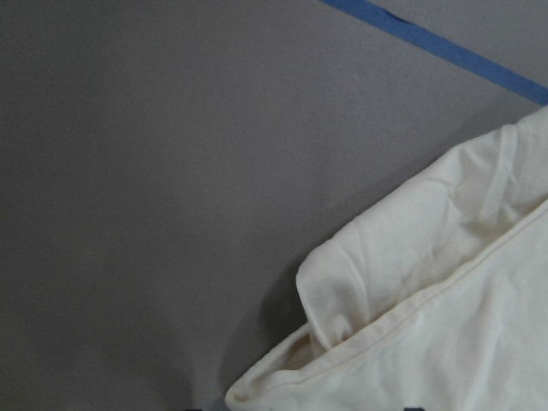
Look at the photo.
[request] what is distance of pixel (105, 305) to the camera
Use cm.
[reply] 14.6 centimeters.
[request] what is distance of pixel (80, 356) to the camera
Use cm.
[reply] 14.2 centimeters.
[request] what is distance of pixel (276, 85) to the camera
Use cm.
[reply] 16.7 centimeters.
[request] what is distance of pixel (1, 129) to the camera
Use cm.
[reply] 14.2 centimeters.
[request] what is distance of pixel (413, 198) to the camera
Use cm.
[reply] 17.2 centimeters.
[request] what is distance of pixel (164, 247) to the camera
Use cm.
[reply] 15.2 centimeters.
